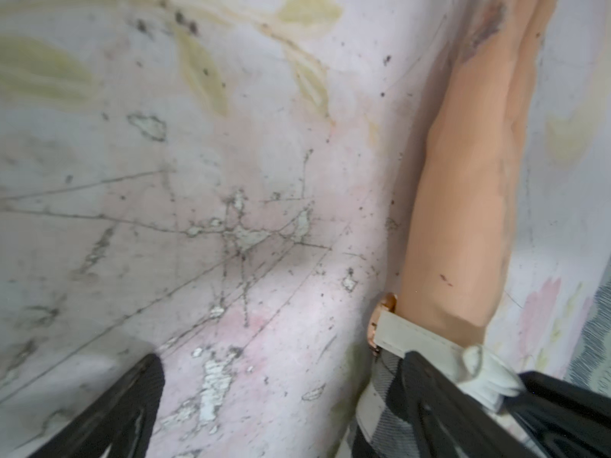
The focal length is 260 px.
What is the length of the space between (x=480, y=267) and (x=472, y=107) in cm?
6.3

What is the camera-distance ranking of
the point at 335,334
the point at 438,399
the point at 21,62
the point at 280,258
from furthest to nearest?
the point at 335,334, the point at 280,258, the point at 438,399, the point at 21,62

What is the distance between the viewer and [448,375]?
0.370ft

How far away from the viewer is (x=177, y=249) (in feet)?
0.279

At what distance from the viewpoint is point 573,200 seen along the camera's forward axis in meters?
0.296

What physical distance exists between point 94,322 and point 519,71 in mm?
195

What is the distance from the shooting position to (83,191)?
6.7 centimetres

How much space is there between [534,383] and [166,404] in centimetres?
14.4

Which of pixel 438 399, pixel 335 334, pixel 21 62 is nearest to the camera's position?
pixel 21 62

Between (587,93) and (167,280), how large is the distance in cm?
35.7

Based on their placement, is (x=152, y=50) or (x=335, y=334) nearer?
(x=152, y=50)

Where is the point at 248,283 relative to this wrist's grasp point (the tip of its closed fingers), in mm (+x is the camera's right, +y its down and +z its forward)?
(-15, -28, 8)

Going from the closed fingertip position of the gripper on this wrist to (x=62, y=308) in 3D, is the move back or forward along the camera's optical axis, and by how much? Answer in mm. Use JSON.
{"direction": "back", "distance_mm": 25}

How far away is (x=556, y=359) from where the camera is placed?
1.405 feet

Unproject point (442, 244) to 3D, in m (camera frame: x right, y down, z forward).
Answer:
(0.059, 0.006, 0.119)

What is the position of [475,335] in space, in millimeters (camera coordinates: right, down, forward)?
(75, 45, 124)

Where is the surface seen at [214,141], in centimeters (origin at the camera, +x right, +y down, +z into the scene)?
(-3.1, -2.8, 8.3)

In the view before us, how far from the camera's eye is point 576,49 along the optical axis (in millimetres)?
214

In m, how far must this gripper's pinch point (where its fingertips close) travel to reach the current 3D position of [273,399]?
0.045

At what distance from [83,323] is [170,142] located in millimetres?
60

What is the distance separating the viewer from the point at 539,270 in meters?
0.294

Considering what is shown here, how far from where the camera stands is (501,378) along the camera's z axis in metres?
0.110

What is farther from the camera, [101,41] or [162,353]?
[162,353]

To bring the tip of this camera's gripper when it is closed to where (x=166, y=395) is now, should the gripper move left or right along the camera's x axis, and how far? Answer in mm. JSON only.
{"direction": "left", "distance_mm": 45}

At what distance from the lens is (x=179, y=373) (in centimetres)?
9.6

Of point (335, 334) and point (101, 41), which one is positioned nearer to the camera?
point (101, 41)

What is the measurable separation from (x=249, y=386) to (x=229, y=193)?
83 millimetres
